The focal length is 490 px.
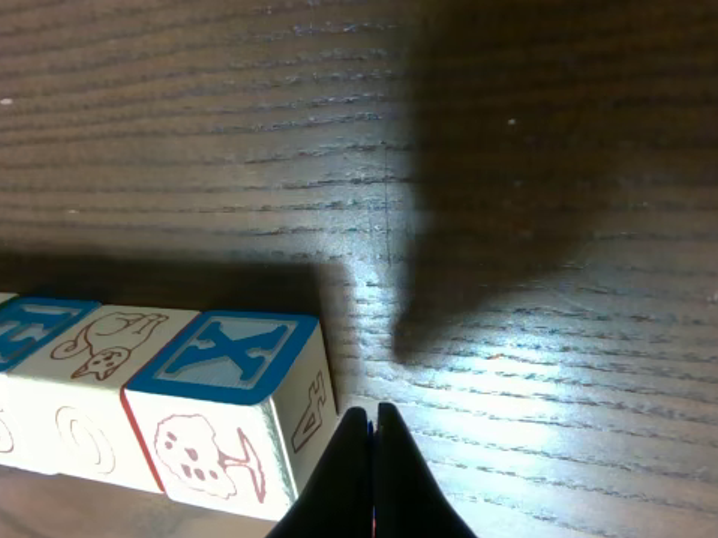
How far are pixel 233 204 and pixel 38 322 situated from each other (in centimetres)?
6.1

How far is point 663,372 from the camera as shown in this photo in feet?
0.293

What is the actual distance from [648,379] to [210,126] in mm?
97

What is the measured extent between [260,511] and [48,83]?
0.099 metres

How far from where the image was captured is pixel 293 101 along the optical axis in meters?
0.087

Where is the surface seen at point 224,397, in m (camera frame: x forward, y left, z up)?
(0.088, 0.024, -0.023)

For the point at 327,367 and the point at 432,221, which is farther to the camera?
the point at 327,367

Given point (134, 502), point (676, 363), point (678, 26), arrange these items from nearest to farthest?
point (678, 26) → point (676, 363) → point (134, 502)

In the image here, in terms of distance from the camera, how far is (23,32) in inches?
3.84

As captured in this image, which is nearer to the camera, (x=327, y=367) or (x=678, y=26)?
(x=678, y=26)

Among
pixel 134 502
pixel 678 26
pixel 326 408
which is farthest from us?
pixel 134 502

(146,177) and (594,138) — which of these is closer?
(594,138)

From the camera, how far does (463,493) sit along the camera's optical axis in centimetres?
11.9

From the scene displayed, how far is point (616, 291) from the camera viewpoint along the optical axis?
3.35 inches

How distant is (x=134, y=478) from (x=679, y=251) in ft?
0.382

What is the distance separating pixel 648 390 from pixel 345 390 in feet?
0.207

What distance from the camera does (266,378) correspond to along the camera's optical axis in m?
0.091

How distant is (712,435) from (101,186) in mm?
137

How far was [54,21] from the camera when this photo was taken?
94 millimetres

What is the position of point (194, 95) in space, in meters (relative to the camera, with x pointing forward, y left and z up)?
(0.093, 0.031, 0.033)

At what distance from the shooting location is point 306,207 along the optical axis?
9.7 cm

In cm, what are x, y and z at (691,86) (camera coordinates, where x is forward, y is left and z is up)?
(6.9, -4.8, 2.6)

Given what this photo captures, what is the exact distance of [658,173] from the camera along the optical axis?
7.5cm
